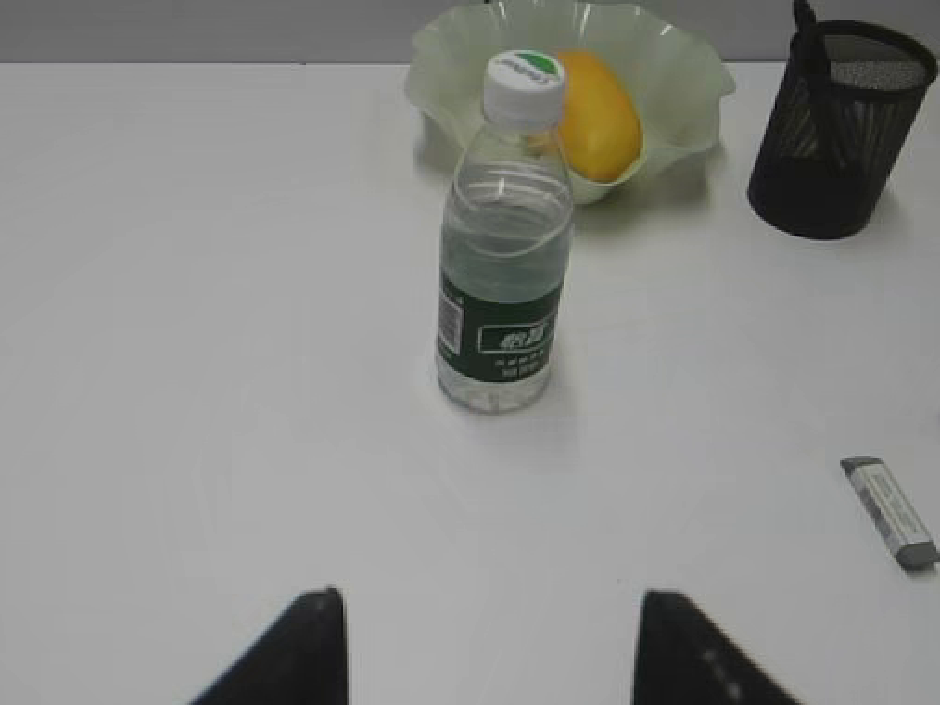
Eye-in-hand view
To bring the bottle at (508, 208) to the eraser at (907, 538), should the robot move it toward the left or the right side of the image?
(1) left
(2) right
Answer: 2
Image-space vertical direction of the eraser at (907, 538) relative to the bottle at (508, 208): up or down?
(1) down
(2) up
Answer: 1
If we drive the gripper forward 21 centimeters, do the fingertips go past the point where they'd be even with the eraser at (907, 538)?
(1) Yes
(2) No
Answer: 2
